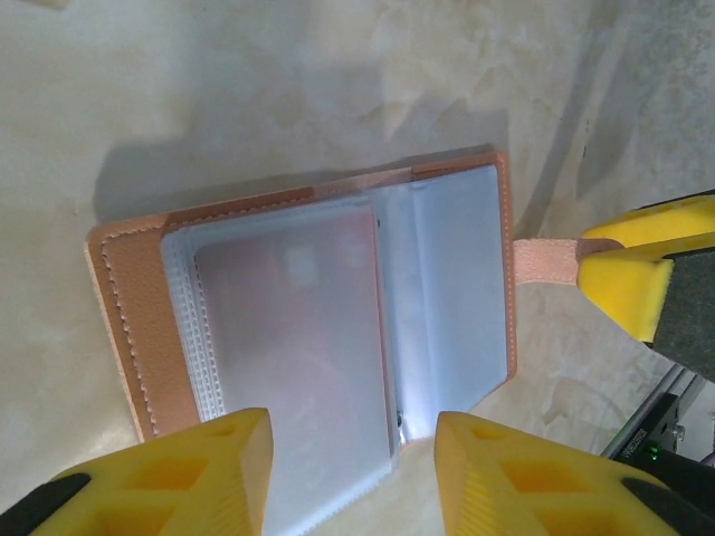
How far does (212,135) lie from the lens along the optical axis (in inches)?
4.36

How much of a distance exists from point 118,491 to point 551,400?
247mm

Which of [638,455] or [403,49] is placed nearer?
[403,49]

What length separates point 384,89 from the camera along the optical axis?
14.5 centimetres

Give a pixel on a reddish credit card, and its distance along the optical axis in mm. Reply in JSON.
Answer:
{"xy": [293, 324], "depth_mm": 121}

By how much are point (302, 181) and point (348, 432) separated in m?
0.080

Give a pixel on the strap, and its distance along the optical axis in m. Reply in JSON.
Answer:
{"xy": [542, 259], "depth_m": 0.203}

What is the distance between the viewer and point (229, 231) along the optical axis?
107 mm

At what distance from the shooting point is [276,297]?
11.6cm

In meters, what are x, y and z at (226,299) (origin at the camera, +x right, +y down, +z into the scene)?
(-0.031, 0.007, 0.109)

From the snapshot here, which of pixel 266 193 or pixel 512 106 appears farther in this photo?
pixel 512 106

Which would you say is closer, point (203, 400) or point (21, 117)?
point (21, 117)

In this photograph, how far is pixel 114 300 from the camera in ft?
0.323

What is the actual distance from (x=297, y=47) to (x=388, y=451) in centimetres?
13.3

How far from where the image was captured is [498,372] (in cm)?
19.5

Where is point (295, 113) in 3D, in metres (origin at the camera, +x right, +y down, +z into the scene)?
(-0.016, -0.045, 0.125)

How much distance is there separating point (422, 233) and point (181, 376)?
88 millimetres

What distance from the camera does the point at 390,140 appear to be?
0.149 meters

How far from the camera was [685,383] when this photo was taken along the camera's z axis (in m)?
0.449
